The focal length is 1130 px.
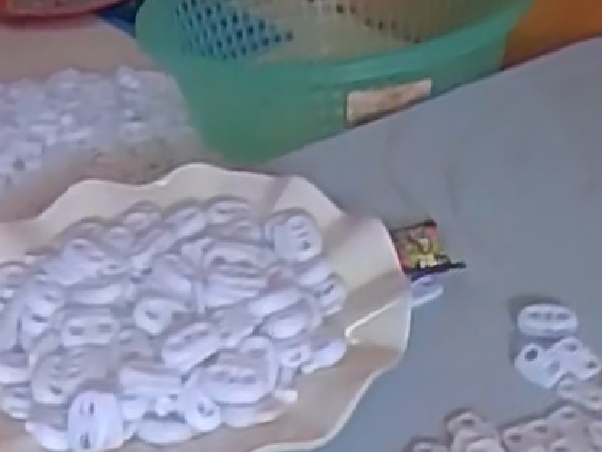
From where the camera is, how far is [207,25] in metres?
0.75

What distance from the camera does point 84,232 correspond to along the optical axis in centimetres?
45.6

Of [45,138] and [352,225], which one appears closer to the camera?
[352,225]

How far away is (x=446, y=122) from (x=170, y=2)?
22.7cm

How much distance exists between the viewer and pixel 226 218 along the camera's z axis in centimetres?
46.2

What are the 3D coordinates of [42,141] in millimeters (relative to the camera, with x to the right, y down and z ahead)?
(-155, -51, 680)

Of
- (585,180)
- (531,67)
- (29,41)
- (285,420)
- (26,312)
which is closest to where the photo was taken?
(285,420)

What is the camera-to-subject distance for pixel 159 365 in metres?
0.38

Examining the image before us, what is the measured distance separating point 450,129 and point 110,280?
20.1 centimetres

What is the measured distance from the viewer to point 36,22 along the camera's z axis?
963 mm

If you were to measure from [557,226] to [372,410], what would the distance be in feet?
0.53

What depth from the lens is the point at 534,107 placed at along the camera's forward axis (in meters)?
0.56

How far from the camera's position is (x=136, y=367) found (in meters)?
0.38

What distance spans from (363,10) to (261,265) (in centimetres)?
38.2

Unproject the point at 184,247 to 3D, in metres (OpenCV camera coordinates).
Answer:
(-0.045, 0.008, 0.437)

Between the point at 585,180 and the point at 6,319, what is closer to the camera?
the point at 6,319

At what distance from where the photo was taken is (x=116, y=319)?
0.41 metres

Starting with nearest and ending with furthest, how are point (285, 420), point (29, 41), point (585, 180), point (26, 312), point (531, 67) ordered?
1. point (285, 420)
2. point (26, 312)
3. point (585, 180)
4. point (531, 67)
5. point (29, 41)

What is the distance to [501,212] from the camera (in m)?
0.51

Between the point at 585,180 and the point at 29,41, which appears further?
the point at 29,41

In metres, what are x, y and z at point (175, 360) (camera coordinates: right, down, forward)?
(-0.042, 0.045, 0.385)

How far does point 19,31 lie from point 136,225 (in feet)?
1.86

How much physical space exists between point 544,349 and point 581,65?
0.743 ft
